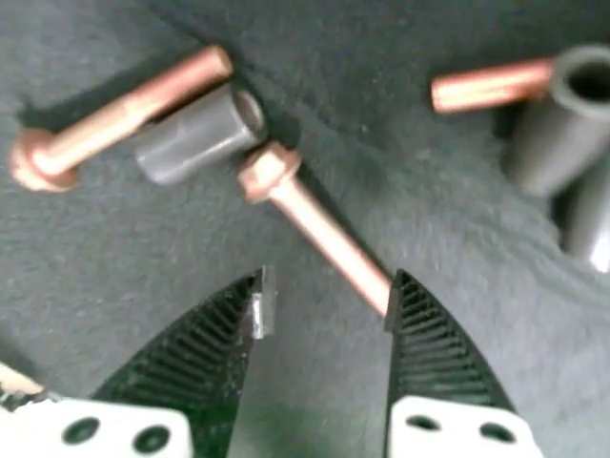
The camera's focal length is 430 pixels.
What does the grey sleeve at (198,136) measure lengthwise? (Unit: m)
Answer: Roughly 0.039 metres
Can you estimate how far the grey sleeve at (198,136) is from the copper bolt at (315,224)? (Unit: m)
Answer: Roughly 0.042 metres
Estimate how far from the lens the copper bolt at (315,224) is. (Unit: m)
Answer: Roughly 0.131 metres
